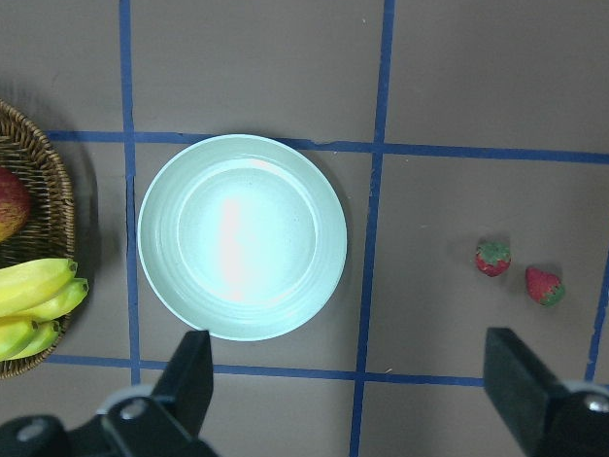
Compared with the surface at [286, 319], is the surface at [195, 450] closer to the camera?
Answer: Yep.
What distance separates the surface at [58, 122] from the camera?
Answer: 0.438 metres.
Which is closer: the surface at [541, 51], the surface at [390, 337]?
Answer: The surface at [541, 51].
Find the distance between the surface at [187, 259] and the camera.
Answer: 0.451 metres.
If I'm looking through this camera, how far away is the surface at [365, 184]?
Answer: 0.436 metres.
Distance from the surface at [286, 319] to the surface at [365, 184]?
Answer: 0.154 metres.
